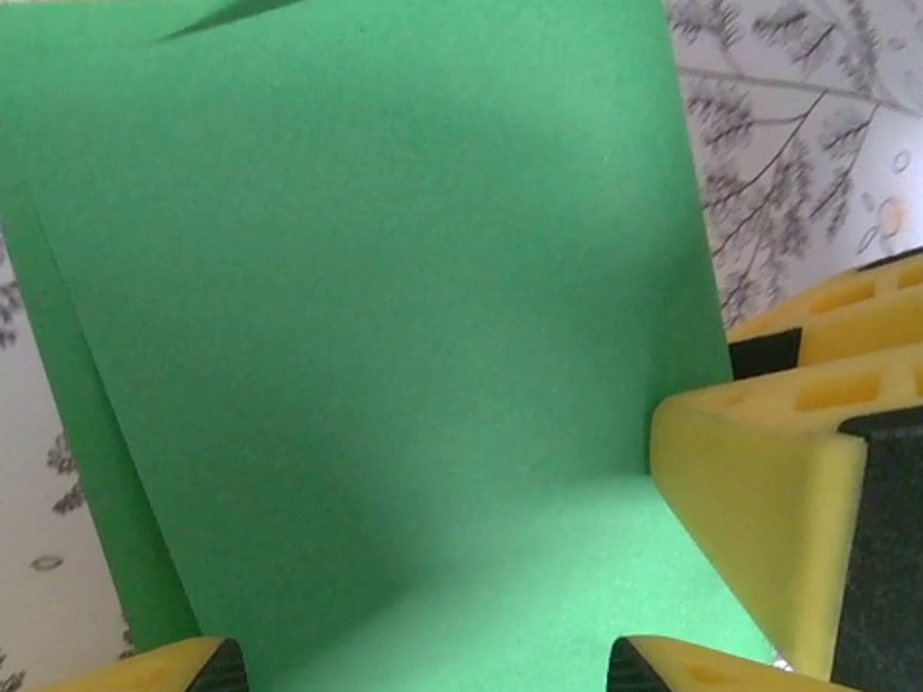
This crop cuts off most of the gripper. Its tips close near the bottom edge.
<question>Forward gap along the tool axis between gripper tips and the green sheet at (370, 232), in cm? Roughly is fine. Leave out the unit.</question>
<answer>3</answer>
